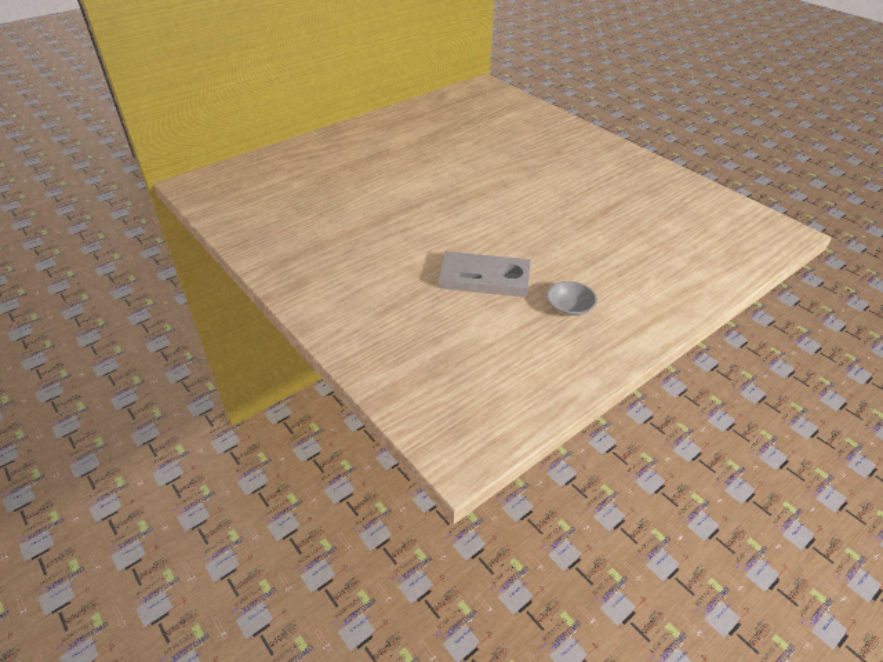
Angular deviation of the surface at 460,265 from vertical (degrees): 89
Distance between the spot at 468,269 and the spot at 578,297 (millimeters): 182
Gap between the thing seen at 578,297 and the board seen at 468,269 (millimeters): 31
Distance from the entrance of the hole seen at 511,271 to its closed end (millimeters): 18
